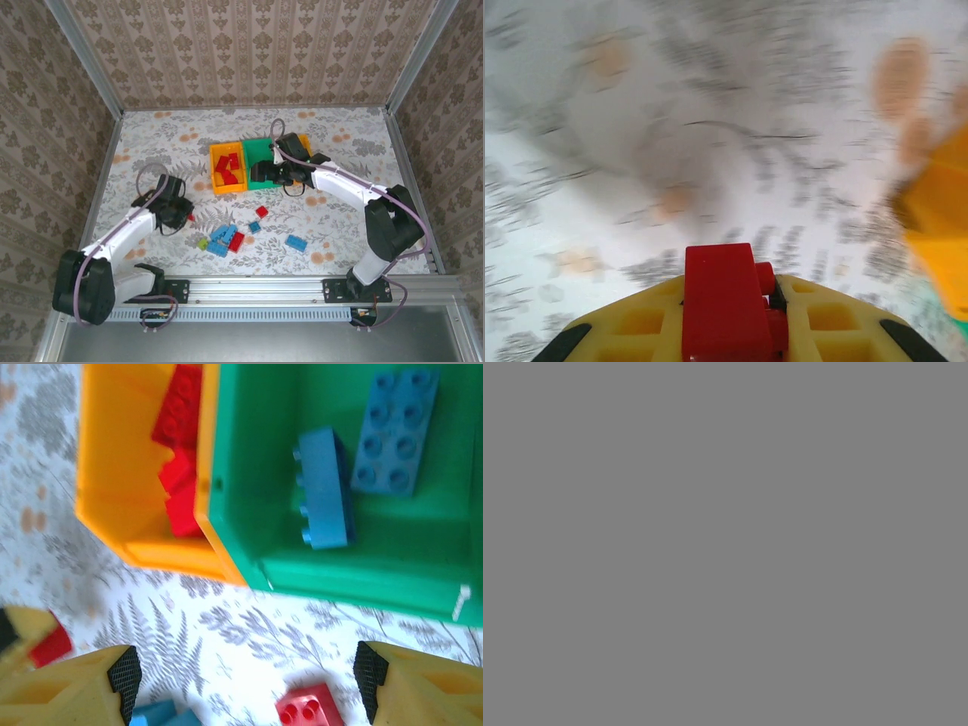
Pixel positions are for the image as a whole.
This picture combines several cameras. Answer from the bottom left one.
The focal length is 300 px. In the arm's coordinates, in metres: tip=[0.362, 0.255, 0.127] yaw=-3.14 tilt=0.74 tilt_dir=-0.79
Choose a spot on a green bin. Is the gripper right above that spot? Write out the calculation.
Green bin: at (249, 461)
Going straight down, the gripper lands at: (338, 608)
Gap right in the image ~ -0.026 m
Gap up in the image ~ 0.081 m
Image right, in the arm's axes = (cos(yaw), sin(yaw)) = (cos(-3.14), sin(-3.14)) = (-1.000, -0.002)
Image up, in the arm's axes = (-sin(yaw), cos(yaw)) = (0.002, -1.000)
Move = gap right * image right + gap up * image up = -0.026 * (-1.000, -0.002) + 0.081 * (0.002, -1.000) = (0.026, -0.081) m
Target = tip + move = (0.362, 0.255) + (0.026, -0.081) = (0.388, 0.174) m
Length of the move = sqrt(0.026**2 + (-0.081)**2) = 0.085 m
Lined up (within 0.02 m)? 0.085 >= 0.02, so no
